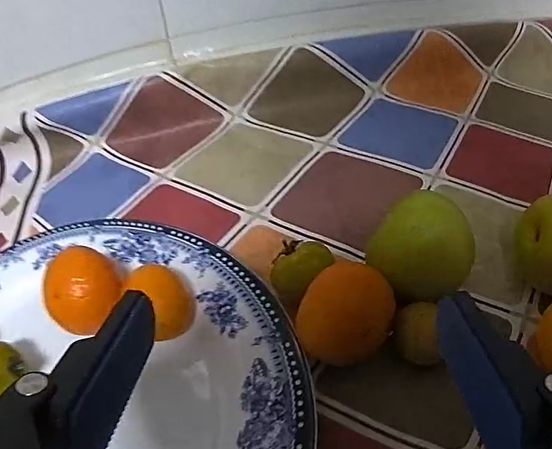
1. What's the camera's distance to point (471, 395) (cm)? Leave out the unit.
8.8
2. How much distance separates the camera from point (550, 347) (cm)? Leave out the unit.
14.8
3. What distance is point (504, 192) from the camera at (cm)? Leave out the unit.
24.0
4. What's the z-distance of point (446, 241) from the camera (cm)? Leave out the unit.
16.9
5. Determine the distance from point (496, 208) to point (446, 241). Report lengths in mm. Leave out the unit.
86
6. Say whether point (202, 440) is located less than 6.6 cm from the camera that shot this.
no
